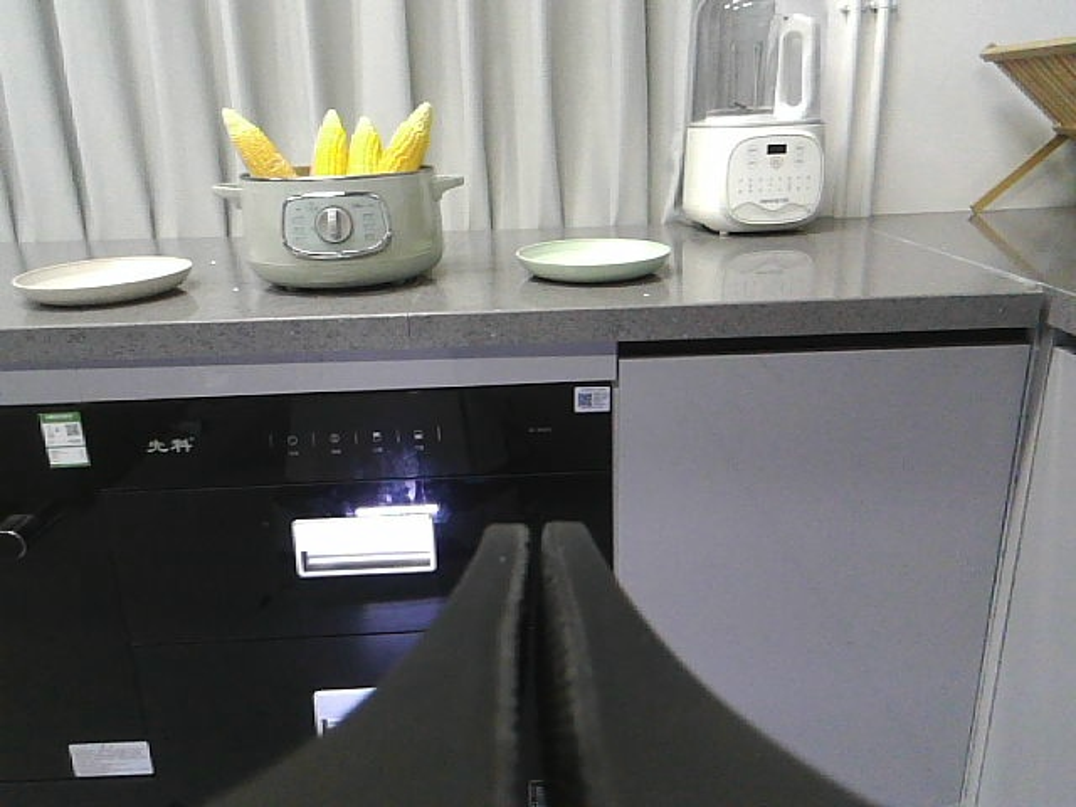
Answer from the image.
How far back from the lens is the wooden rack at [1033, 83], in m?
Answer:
1.325 m
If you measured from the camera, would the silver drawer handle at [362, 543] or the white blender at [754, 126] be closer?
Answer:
the silver drawer handle
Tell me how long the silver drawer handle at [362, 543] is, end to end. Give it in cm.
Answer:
16.5 cm
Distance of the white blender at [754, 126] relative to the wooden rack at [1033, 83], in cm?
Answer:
47.2 cm
